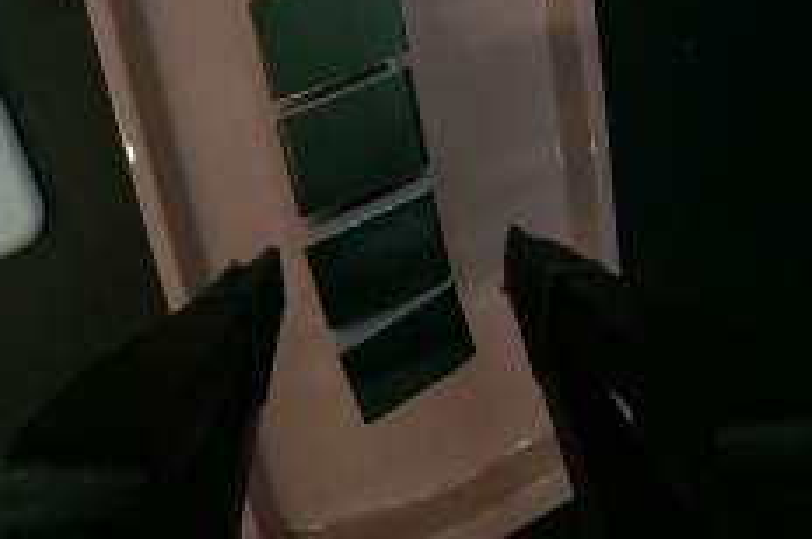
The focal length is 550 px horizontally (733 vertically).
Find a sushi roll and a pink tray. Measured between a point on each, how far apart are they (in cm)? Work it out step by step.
Sushi roll: pixel (365, 176), depth ≈ 15.4 cm
Pink tray: pixel (162, 1), depth ≈ 17.3 cm
Offset across the image ≈ 7.7 cm
Depth offset = 17.3 − 15.4 = 1.9 cm
Straight-line distance = √(offset across the image² + depth offset²) = √(7.7² + 1.9²) = 7.9 cm
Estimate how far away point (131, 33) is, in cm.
16.9
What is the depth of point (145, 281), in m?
0.188
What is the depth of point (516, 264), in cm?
13.7
